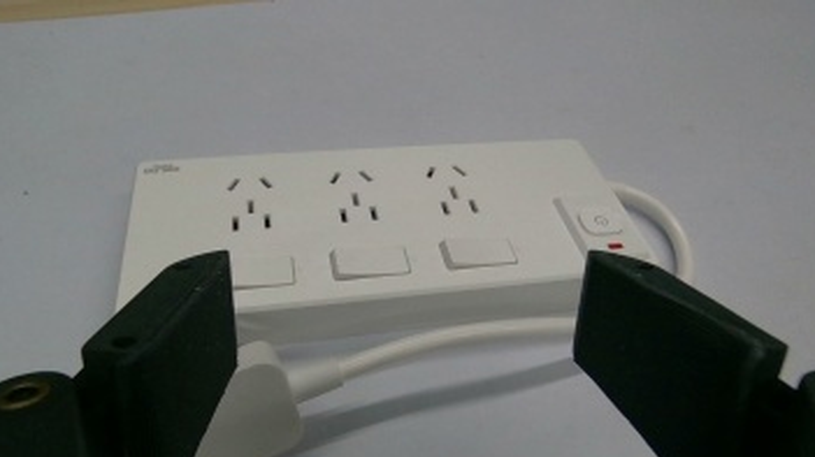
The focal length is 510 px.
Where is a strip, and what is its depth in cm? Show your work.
Position in the image: (370, 226)
Edges: (123, 257), (638, 227)
Apparent span = √((638 − 123)² + (257 − 227)²) = 516 px
Actual span ≈ 21.1 cm
Distance from the camera = focal length × actual span / apparent span = 510 × 21.1 / 516 = 20.9 cm
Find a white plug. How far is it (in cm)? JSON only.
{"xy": [251, 418], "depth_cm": 15.5}
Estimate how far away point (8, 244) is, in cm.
22.0
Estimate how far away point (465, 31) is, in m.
0.36
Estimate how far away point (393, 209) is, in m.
0.21
